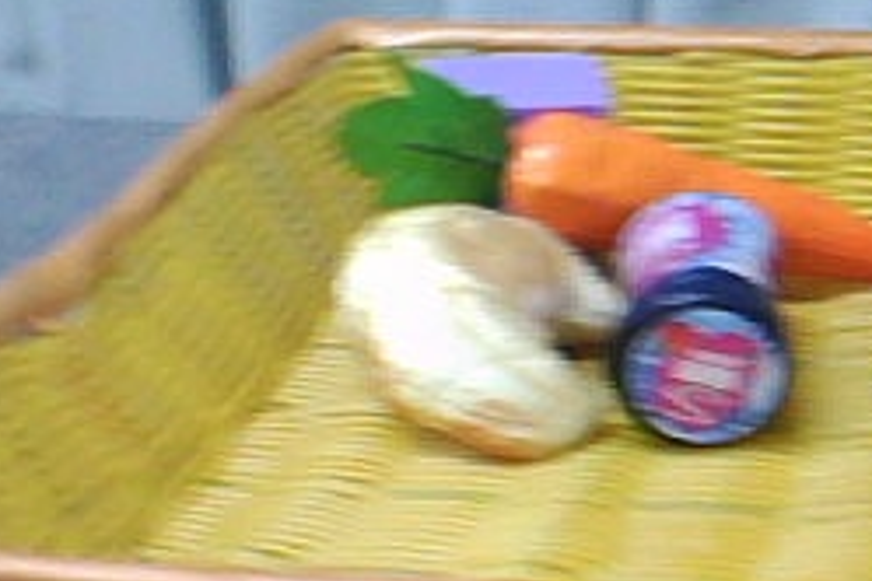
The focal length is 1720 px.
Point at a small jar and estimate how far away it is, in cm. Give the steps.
Location: (698, 355)
Endpoints: (625, 318), (779, 318)
Size in pixels = 779 − 625 = 154 px
Actual size ≈ 4.1 cm
Depth = focal length × actual size ÷ size in pixels = 1720 × 4.1 ÷ 154 = 45.8 cm
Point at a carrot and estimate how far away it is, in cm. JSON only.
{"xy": [583, 176], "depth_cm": 52.1}
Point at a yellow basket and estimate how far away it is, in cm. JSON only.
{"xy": [124, 512], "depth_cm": 43.0}
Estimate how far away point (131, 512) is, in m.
0.432
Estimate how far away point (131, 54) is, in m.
0.786
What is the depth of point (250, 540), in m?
0.426
